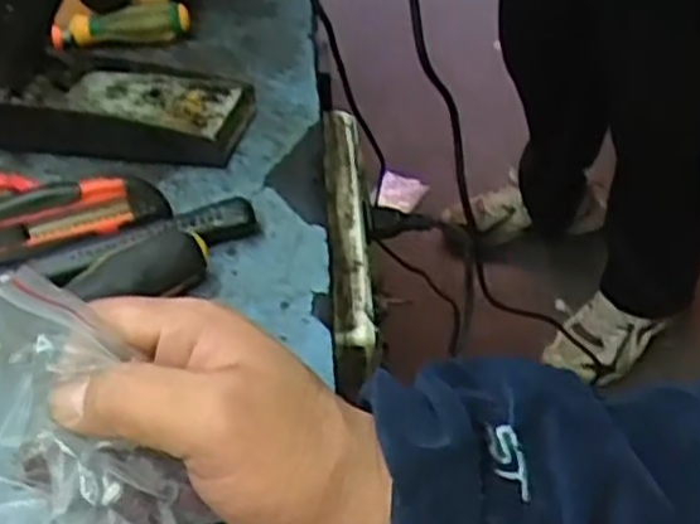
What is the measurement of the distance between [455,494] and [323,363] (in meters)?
0.15

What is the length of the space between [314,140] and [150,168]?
4.10 inches

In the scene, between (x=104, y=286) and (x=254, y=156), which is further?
(x=254, y=156)

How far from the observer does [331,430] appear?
31.3cm

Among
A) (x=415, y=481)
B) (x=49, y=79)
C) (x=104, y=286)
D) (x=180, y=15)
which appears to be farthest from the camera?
(x=180, y=15)

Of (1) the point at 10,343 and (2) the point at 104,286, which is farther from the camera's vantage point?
(2) the point at 104,286

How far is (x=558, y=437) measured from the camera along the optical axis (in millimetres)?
334

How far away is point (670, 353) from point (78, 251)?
47.86 inches

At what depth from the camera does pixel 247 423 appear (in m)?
0.30

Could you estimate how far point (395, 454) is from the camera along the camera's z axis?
305mm

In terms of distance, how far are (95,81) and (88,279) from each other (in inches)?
8.77

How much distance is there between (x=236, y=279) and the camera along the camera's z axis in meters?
0.48

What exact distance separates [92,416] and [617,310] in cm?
123.9

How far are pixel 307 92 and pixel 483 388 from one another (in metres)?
0.31

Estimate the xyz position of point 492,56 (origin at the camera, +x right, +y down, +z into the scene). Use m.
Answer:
(0.264, -0.383, 1.695)

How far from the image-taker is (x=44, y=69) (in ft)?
1.90

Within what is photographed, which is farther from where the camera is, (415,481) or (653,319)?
(653,319)

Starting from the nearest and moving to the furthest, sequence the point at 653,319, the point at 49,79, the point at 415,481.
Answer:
1. the point at 415,481
2. the point at 49,79
3. the point at 653,319

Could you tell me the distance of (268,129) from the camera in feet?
1.91

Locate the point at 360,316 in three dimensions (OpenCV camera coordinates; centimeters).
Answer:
(0.5, 3.0, 49.6)

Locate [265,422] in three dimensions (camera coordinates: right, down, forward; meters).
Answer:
(-0.028, 0.053, 0.300)

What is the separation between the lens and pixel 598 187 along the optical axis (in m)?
1.80

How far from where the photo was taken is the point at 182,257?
1.508 feet
